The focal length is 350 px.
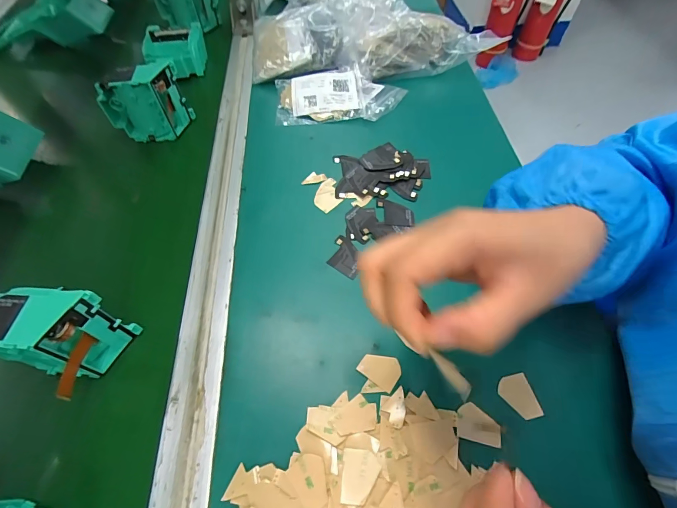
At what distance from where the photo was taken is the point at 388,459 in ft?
0.744

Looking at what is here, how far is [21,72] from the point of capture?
522 mm

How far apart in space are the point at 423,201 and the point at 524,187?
4.61 inches

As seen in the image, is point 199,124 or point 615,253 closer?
point 615,253

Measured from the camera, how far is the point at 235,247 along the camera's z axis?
32.7 centimetres

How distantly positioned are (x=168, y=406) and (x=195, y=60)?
0.435m

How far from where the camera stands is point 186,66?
46.6 cm

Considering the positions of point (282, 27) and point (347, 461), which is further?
point (282, 27)

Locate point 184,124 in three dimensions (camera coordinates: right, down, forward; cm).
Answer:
(-18.8, -15.9, 42.5)

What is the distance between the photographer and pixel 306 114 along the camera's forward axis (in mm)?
417

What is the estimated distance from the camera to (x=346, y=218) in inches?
13.32

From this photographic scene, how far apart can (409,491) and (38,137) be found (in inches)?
19.50

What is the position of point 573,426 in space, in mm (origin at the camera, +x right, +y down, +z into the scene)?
(161, 117, 241)

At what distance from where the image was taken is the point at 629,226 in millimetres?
201

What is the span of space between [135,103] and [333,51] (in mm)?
245

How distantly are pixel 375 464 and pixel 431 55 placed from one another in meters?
0.476

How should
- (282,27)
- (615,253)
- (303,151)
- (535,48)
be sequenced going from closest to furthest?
(615,253)
(303,151)
(282,27)
(535,48)

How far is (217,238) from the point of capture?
33.1 centimetres

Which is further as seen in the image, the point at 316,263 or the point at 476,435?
the point at 316,263

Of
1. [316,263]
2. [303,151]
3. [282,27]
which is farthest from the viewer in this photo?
[282,27]

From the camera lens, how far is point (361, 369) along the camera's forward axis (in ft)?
0.862

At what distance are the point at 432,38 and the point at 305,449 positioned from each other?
0.497 meters

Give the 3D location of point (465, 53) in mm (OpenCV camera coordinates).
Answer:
(166, -262, 447)
